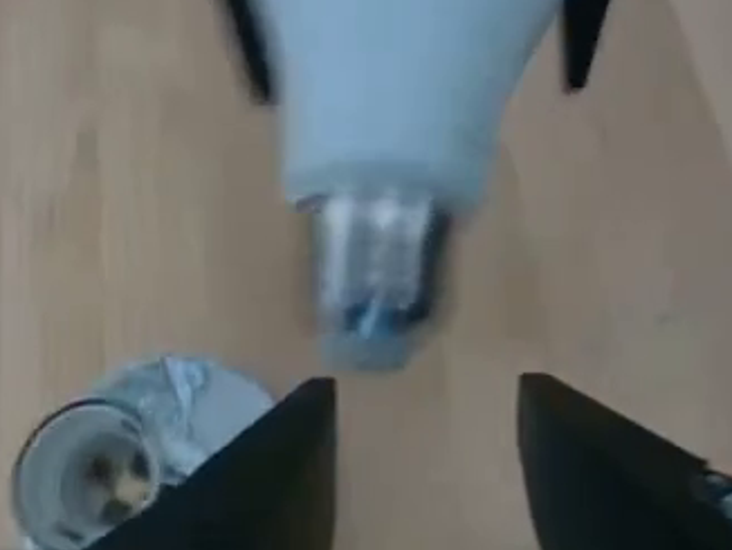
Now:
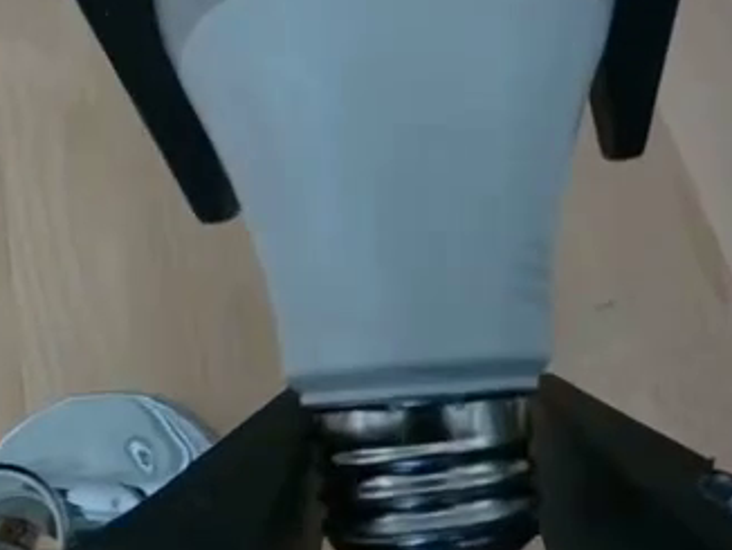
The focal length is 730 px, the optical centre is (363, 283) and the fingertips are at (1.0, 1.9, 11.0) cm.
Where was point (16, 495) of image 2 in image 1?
[110, 432]
